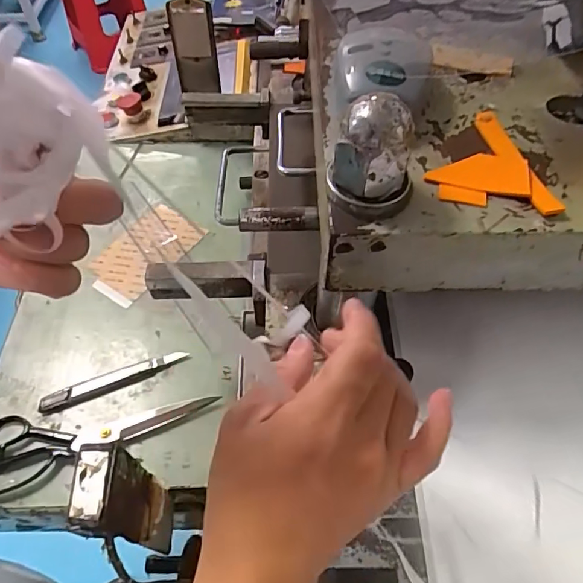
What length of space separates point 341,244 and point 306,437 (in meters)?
0.130

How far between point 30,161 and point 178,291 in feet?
0.961

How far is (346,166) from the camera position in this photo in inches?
10.78

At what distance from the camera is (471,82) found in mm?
378

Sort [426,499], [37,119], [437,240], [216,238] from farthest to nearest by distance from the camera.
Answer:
[216,238] → [426,499] → [437,240] → [37,119]

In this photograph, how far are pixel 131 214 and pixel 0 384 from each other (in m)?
0.284

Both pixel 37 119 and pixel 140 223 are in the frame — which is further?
pixel 140 223

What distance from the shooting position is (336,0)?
20.20 inches

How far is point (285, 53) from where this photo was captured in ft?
1.771

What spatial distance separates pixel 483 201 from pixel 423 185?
0.126ft

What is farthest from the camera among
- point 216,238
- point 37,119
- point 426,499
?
point 216,238

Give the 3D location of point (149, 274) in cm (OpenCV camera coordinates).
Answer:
(-13.2, -1.5, 44.3)

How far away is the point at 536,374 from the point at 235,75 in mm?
708

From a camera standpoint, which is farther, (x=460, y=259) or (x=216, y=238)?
(x=216, y=238)

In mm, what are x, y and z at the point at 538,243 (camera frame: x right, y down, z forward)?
(151, -29, 293)

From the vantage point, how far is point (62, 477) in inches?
19.02

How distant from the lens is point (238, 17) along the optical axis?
92.7 centimetres

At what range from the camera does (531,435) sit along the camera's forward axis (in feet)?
1.230

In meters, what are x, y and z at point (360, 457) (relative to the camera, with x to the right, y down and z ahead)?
(0.030, 0.071, 0.205)

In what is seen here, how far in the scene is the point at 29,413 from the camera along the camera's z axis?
52.8 cm

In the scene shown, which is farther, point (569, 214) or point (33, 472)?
point (33, 472)

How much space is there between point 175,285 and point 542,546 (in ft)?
1.166

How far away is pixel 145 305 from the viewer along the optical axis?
0.600 metres
